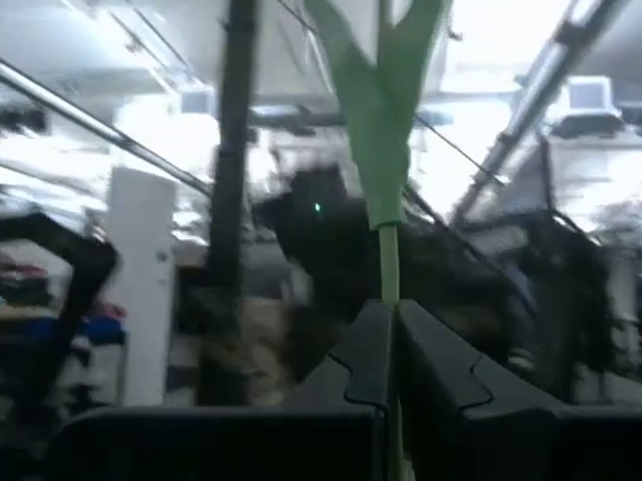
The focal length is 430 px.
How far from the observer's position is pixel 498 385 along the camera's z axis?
0.062 meters

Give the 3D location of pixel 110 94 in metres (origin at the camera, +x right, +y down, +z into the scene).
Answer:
(-1.817, -1.268, 3.864)

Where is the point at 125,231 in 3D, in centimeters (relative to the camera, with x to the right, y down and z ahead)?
(-170.5, -7.5, 390.0)

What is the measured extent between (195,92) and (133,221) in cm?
126.2

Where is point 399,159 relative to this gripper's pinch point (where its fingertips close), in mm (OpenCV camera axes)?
(2, -40, 1)

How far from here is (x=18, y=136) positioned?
165.08 inches

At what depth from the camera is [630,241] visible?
4.028 meters

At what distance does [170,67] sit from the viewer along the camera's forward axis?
11.646 feet

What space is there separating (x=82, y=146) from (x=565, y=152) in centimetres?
461.8

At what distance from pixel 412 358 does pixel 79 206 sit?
534.8cm

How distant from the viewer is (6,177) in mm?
4828

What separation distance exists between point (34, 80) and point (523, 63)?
382.0 cm

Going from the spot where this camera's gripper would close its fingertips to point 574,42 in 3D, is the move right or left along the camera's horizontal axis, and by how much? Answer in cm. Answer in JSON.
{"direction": "right", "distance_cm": 138.1}

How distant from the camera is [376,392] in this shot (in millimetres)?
62

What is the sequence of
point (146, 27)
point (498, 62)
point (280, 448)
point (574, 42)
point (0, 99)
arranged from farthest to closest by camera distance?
point (0, 99) > point (146, 27) > point (498, 62) > point (574, 42) > point (280, 448)

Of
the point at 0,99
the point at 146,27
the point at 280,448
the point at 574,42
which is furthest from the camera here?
the point at 0,99

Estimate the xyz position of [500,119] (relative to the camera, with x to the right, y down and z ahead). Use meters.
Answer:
(1.354, -0.909, 3.171)

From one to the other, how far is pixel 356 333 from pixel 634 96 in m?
4.313

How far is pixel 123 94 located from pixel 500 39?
10.107 ft

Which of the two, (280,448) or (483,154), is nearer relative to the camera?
(280,448)

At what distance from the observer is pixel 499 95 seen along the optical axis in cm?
305.2

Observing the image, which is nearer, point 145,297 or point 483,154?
point 483,154

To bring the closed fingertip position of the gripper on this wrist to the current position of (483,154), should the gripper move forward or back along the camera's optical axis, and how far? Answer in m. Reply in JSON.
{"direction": "forward", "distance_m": 3.259}

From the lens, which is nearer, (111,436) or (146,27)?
(111,436)

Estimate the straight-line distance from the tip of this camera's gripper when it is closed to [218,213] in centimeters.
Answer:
42.5

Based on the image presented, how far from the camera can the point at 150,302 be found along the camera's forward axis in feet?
12.972

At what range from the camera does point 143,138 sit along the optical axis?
4.201 metres
